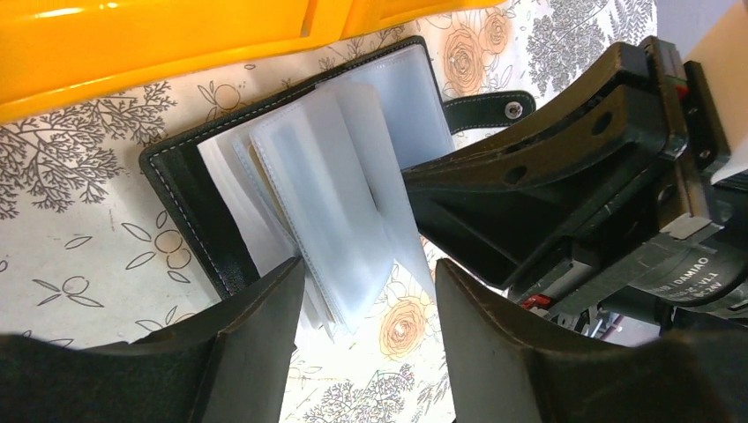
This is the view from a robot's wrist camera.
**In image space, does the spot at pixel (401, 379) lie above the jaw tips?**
no

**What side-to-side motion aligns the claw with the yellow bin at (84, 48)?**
6.8 cm to the left

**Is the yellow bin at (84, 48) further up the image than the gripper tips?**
yes

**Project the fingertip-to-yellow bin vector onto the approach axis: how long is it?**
about 0.8 cm

